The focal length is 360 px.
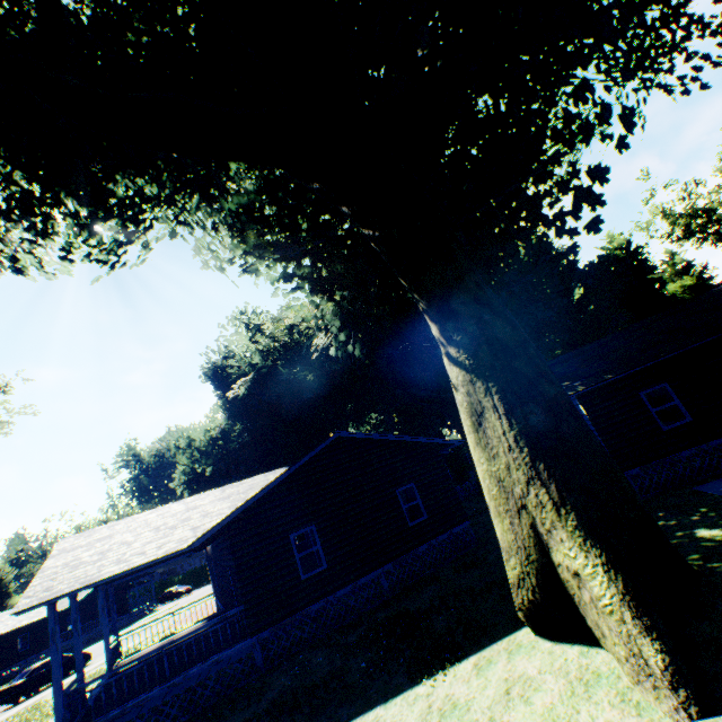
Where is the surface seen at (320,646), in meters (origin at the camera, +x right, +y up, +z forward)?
(-1.31, -9.33, 11.78)

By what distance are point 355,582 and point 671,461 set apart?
1278cm

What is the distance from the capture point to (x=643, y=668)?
5.09 meters

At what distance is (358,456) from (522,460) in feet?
31.4

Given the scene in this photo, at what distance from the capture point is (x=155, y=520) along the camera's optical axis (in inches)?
587

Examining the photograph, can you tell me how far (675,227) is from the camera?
158 ft

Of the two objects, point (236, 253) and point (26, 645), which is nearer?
point (236, 253)

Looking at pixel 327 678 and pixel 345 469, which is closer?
pixel 327 678

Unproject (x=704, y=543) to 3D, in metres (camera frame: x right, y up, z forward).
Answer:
(8.23, -4.36, 8.65)

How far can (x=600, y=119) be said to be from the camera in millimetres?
16422

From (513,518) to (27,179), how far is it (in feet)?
71.2

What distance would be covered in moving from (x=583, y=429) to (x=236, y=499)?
1367 centimetres

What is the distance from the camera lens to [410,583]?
14641 millimetres

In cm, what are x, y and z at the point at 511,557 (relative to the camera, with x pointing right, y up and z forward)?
(336, -439, 805)

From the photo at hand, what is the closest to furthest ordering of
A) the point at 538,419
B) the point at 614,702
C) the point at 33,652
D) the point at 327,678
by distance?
the point at 614,702, the point at 538,419, the point at 327,678, the point at 33,652

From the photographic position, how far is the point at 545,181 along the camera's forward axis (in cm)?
1709

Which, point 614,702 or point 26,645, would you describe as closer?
point 614,702

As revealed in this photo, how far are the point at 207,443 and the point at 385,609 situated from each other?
22183 mm

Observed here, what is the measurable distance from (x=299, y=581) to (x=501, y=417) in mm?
9992

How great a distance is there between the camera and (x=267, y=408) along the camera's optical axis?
29703 mm

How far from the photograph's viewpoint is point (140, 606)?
1893 inches

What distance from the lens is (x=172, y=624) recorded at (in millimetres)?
29891

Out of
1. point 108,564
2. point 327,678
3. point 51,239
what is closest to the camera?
point 327,678
